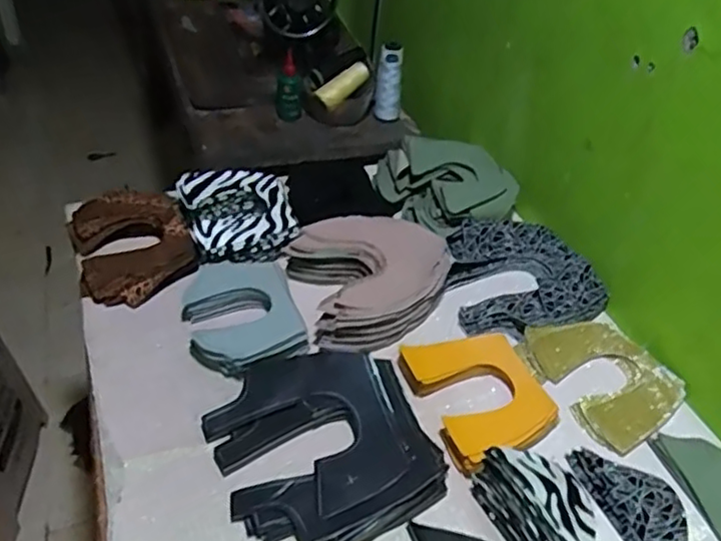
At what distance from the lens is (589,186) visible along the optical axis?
80.5 cm

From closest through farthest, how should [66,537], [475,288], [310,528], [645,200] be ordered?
[310,528]
[645,200]
[475,288]
[66,537]

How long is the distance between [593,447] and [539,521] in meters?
0.157

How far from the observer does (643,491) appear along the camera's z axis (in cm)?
60.6

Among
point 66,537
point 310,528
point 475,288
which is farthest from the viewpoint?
point 66,537

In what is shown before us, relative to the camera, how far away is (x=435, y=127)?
3.655 ft

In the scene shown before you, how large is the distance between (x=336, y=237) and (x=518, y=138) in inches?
12.58

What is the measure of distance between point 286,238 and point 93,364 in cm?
26.5

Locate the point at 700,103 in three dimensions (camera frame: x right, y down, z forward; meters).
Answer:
(0.337, -0.165, 0.632)

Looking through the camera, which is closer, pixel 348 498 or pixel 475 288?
pixel 348 498

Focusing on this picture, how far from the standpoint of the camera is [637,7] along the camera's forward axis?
67.1 centimetres

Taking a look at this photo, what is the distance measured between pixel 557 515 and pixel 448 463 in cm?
12.4

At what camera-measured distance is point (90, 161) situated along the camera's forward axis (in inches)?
87.54

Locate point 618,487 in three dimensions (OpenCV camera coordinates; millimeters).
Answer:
(245, 206, 608)

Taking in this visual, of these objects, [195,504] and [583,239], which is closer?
[195,504]

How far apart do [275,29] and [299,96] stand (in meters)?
0.122

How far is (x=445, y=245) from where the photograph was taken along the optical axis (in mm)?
807

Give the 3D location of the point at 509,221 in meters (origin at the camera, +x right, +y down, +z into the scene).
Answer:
(0.201, -0.065, 0.871)

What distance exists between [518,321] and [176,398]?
386 millimetres

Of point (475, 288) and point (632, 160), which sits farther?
point (475, 288)

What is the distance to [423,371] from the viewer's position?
0.688 meters

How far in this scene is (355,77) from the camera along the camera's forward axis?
110.8 cm

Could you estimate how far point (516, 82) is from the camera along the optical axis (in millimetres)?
912
